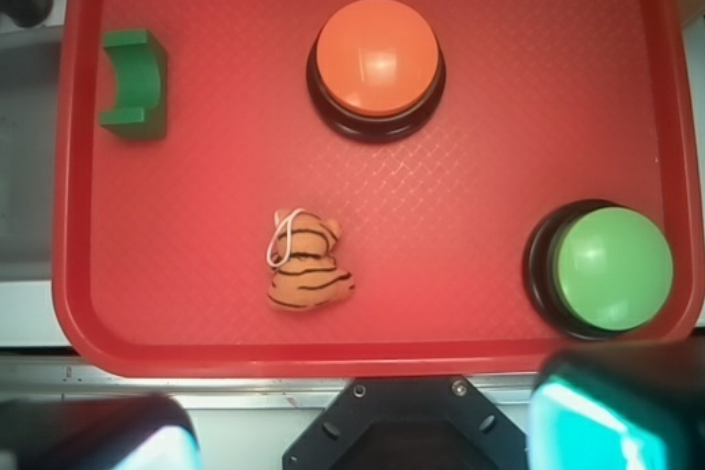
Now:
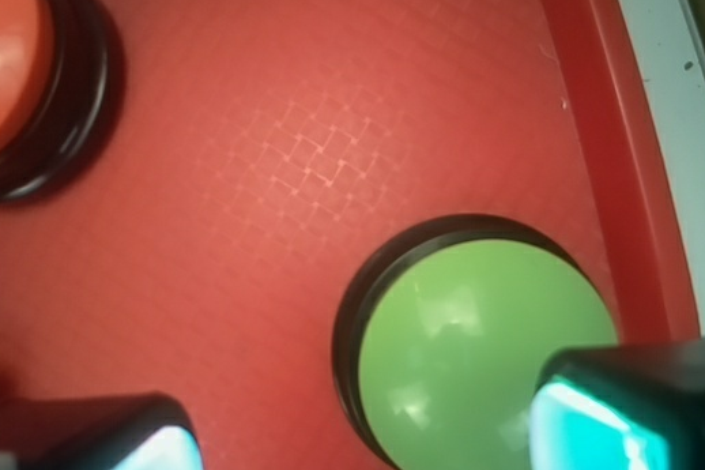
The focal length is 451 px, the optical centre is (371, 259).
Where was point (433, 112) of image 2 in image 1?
[593, 149]
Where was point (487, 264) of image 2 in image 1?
[624, 219]
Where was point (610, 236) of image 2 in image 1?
[668, 230]
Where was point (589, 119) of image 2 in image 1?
[668, 170]
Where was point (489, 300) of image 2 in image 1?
[622, 234]
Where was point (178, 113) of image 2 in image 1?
[468, 118]
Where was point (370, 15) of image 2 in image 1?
[571, 94]
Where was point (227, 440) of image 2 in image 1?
[457, 292]
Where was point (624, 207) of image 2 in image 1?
[678, 215]
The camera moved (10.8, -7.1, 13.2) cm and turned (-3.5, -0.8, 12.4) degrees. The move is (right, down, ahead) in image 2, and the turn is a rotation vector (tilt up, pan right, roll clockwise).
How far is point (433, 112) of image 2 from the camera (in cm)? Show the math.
Same point in image 1: (593, 149)
Lens distortion: small
Without the rotation = (593, 149) rotated by (3.5, 0.8, -12.4) degrees = (573, 71)
Parallax in x = 573 - 433 = 140 px
Pixels from centre = 573 - 371 = 202 px
Depth = (focal length * move right - pixels from centre * move ahead) / parallax = (451 * 10.8 - 202 * 13.2) / 140 = (4870.8 - 2666.4) / 140 = 2204.4 / 140 = 15.7 cm
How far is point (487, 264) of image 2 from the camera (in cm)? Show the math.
Same point in image 1: (624, 219)
Lens distortion: small
Without the rotation = (624, 219) rotated by (3.5, 0.8, -12.4) degrees = (617, 136)
Parallax in x = 617 - 487 = 130 px
Pixels from centre = 617 - 371 = 246 px
Depth = (focal length * move right - pixels from centre * move ahead) / parallax = (451 * 10.8 - 246 * 13.2) / 130 = (4870.8 - 3247.2) / 130 = 1623.6 / 130 = 12.5 cm
